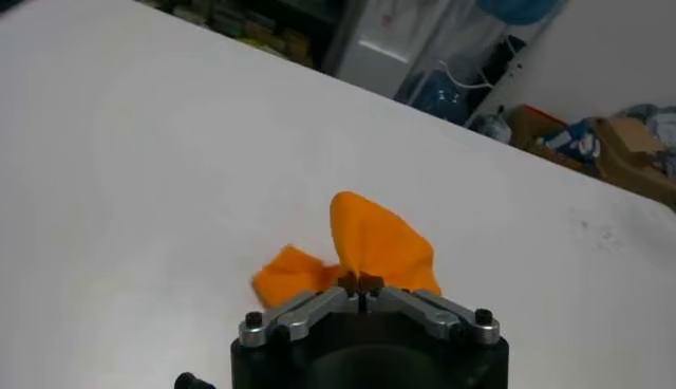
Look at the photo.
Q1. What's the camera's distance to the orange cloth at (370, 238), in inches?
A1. ~10.4 inches

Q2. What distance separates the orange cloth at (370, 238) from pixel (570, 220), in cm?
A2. ~48.0 centimeters

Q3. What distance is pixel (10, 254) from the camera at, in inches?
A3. ~10.1 inches

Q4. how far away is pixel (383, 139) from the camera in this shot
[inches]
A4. ~20.4 inches

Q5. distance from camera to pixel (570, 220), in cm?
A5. ~57.6 centimeters

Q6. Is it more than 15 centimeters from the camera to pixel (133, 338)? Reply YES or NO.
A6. YES

